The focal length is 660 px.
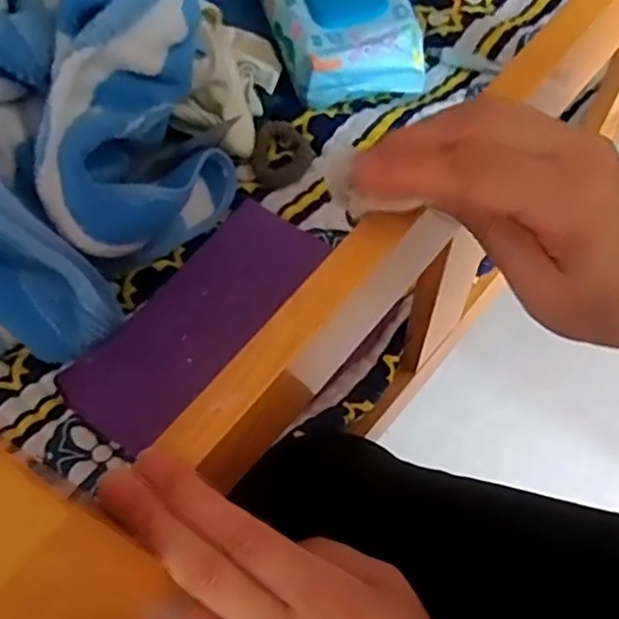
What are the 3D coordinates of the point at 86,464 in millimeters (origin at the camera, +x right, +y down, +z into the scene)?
(-138, 99, 406)

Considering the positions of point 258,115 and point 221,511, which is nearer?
point 221,511

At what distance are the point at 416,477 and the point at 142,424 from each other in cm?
17.7

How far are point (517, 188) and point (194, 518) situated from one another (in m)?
0.160

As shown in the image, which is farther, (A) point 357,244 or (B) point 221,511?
(A) point 357,244

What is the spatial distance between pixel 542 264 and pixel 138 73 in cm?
30.3

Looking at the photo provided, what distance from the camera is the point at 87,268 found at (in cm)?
44.9

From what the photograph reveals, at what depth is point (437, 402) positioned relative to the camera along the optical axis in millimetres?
843

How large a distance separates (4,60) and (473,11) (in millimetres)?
408

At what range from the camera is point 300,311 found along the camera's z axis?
0.872 ft

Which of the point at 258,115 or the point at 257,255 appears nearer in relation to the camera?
the point at 257,255

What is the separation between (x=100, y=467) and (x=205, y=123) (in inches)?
11.08

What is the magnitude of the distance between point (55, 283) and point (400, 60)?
317 mm

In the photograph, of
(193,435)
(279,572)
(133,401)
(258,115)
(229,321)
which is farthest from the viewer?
(258,115)

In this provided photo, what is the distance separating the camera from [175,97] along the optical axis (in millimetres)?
470

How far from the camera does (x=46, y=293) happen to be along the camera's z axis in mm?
447

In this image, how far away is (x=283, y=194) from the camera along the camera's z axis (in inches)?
21.53

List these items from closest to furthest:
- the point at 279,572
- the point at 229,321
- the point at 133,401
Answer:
the point at 279,572 < the point at 133,401 < the point at 229,321

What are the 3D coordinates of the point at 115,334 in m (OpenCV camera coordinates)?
(-0.136, 0.023, 0.481)

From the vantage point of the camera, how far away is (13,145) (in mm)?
474

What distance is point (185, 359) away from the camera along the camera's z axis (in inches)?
18.01

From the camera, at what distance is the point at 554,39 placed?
32.5cm

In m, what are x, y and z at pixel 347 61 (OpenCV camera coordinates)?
(0.031, -0.180, 0.554)
